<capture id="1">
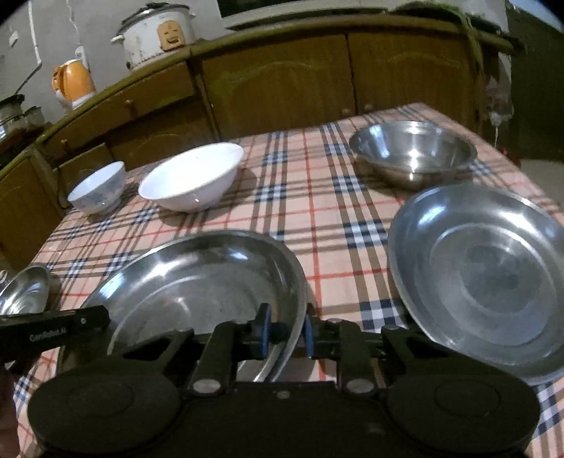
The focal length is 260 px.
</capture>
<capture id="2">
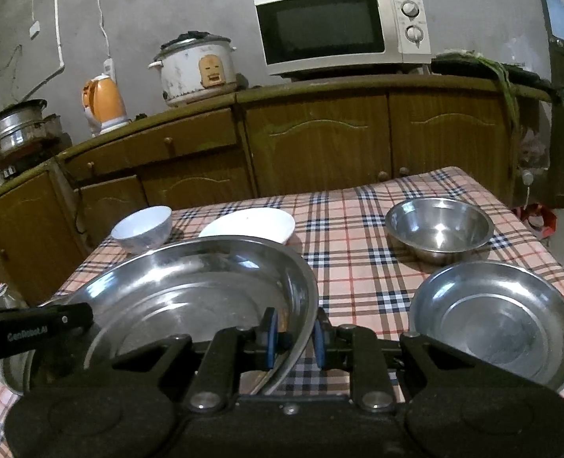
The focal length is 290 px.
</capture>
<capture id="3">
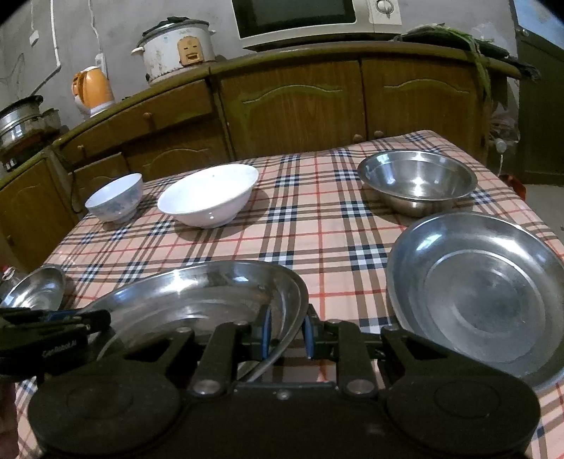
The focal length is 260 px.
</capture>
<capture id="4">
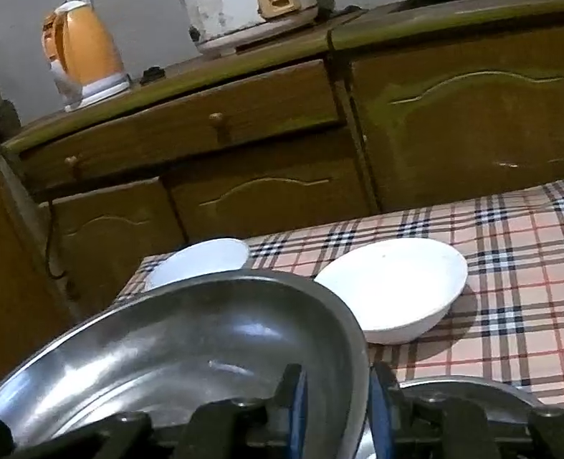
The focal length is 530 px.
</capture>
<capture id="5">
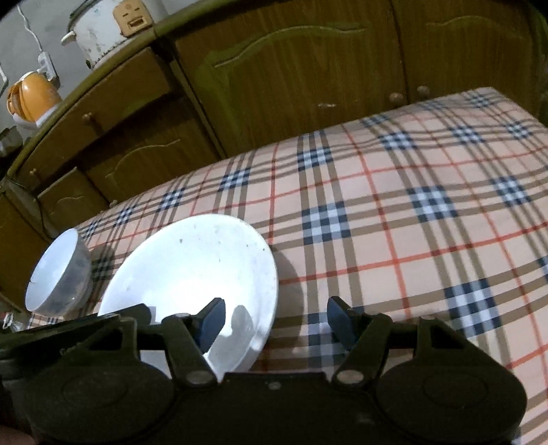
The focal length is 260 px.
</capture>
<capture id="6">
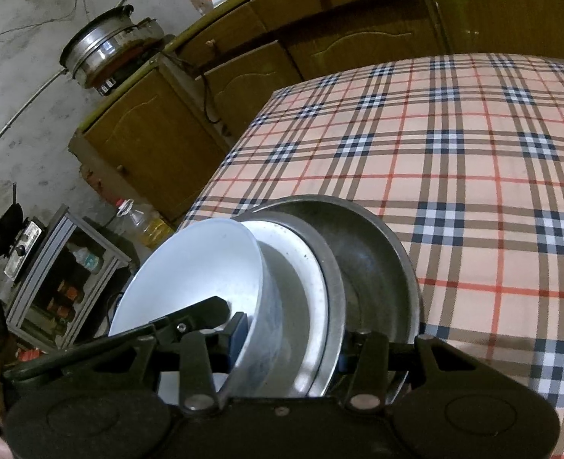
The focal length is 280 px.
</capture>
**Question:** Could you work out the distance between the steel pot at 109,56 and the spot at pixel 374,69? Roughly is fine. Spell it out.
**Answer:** nine hundred eight millimetres

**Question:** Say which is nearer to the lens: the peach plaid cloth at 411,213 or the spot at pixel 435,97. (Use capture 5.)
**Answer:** the peach plaid cloth at 411,213

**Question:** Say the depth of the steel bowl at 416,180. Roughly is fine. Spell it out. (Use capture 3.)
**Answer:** three hundred forty-five millimetres

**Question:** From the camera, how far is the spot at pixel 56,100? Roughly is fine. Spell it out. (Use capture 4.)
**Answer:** one thousand six hundred twenty millimetres

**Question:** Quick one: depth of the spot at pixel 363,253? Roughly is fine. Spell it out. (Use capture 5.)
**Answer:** one hundred ninety-two millimetres

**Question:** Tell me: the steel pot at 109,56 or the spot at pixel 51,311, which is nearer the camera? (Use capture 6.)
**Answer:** the steel pot at 109,56

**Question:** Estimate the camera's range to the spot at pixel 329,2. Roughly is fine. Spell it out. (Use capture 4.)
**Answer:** one thousand two hundred thirty millimetres

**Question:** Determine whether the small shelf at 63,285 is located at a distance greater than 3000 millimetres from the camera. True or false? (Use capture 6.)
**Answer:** false

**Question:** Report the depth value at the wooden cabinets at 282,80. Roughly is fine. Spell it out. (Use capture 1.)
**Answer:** five hundred fifty-four millimetres

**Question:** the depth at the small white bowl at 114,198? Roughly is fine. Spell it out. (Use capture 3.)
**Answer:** three hundred eighty-two millimetres

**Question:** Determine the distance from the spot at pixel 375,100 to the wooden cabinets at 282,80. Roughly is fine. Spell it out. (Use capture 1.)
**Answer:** two hundred thirty-nine millimetres

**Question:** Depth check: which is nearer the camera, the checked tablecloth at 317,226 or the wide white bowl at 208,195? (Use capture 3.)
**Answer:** the checked tablecloth

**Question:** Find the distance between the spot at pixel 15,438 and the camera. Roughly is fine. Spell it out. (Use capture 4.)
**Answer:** two hundred twenty-one millimetres

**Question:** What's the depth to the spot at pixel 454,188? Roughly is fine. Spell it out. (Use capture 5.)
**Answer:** two hundred one millimetres

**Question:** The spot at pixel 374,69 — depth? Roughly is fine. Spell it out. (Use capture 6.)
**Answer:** four hundred eleven millimetres

